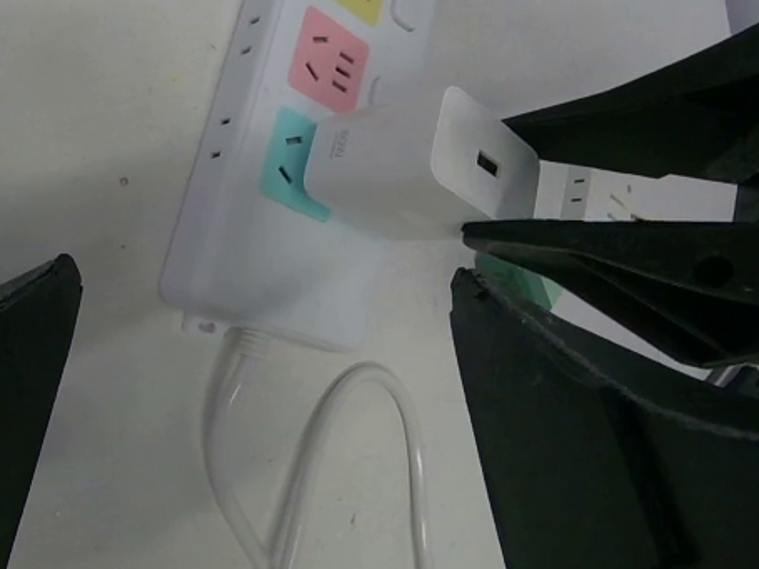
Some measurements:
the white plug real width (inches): 2.9
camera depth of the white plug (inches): 7.2
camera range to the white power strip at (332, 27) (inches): 9.9
